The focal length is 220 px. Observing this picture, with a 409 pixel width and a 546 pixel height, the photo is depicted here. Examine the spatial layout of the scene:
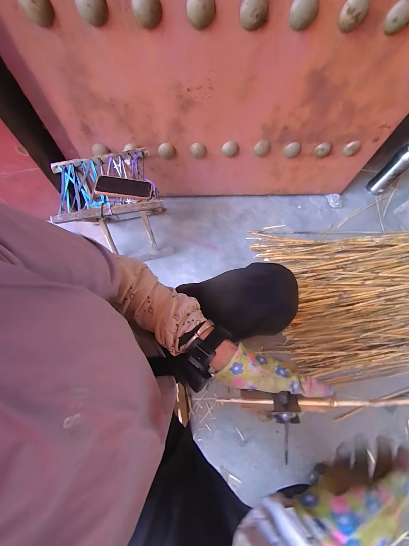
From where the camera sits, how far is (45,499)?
15.1 centimetres

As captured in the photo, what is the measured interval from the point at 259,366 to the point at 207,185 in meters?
0.874

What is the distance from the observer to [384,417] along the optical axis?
2.393 ft

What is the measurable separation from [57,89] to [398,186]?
1.536 meters

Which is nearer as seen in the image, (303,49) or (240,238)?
(303,49)

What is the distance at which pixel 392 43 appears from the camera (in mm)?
556

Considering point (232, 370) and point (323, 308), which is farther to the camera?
point (323, 308)

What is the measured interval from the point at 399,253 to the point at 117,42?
3.815 ft

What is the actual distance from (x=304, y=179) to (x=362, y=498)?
1.025 meters

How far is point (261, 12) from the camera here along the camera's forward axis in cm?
49.5

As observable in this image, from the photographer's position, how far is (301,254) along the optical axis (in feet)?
2.965

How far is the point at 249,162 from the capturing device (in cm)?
89.4

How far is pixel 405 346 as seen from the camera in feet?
2.639

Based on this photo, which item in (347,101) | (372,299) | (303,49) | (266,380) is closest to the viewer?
(266,380)

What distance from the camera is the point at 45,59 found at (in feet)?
1.897

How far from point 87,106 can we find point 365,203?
1.230 meters

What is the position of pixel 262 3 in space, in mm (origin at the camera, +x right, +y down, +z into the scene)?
(124, -576, 473)

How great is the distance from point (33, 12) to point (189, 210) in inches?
27.58

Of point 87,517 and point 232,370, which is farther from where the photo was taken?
point 232,370

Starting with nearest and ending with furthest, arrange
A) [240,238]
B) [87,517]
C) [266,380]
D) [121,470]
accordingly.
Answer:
1. [87,517]
2. [121,470]
3. [266,380]
4. [240,238]

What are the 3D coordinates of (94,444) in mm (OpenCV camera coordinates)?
(-96, 150, 193)

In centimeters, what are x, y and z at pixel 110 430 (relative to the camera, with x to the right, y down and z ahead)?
(-8.8, 14.7, 20.7)

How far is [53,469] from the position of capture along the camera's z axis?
6.29 inches
